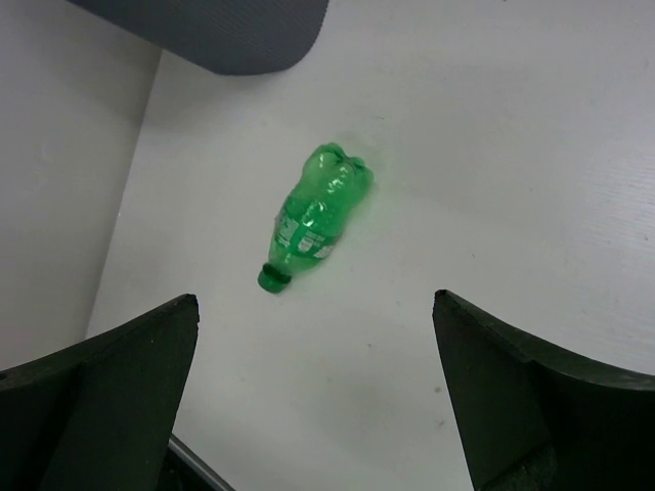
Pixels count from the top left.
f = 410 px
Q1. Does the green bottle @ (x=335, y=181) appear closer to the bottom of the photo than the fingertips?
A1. no

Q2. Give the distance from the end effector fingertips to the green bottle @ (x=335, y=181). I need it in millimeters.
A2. 216 millimeters

